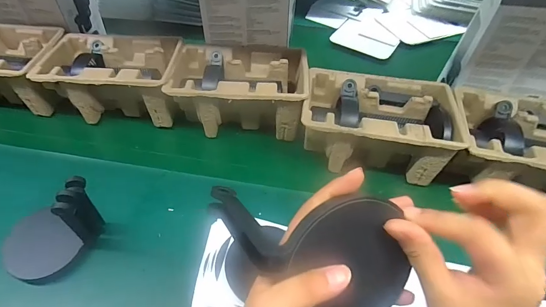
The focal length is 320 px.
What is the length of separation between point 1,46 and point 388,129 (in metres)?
0.71

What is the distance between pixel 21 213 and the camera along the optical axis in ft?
1.49

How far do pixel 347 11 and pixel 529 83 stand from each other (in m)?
0.48

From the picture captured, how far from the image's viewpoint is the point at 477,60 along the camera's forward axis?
1.730ft

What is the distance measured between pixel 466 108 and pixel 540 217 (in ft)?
1.30

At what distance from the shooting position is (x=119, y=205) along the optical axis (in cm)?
46.3

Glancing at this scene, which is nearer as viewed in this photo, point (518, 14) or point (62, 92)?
point (518, 14)

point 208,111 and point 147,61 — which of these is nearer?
point 208,111

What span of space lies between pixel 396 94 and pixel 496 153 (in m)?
0.17

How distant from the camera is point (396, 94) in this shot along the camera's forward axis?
542 mm

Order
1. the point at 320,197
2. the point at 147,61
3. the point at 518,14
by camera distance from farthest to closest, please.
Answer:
the point at 147,61 > the point at 518,14 > the point at 320,197

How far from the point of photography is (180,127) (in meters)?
0.60

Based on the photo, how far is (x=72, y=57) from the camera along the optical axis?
21.84 inches

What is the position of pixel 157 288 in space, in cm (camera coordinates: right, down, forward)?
(-14.7, 17.0, 40.5)

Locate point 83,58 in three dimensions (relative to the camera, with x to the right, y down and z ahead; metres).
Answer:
(-0.342, -0.171, 0.563)

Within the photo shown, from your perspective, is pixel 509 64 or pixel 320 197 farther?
pixel 509 64

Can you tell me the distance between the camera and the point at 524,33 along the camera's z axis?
48.8cm

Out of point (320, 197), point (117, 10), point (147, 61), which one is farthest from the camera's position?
point (117, 10)

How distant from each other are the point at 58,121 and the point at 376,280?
0.60 meters

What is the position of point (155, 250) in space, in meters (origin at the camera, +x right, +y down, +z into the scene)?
(-0.160, 0.131, 0.432)

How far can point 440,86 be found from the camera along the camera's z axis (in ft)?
1.74

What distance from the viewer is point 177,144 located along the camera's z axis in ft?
1.98

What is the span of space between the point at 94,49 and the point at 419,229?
0.59 meters
